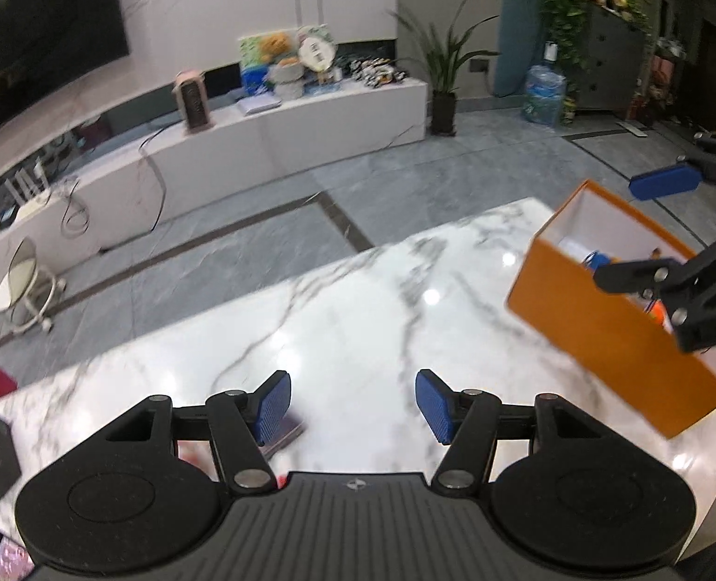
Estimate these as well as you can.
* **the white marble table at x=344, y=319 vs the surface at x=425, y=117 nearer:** the white marble table at x=344, y=319
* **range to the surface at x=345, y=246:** 43 inches
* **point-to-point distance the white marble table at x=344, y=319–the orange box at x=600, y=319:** 11 inches
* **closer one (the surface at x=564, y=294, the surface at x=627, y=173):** the surface at x=564, y=294
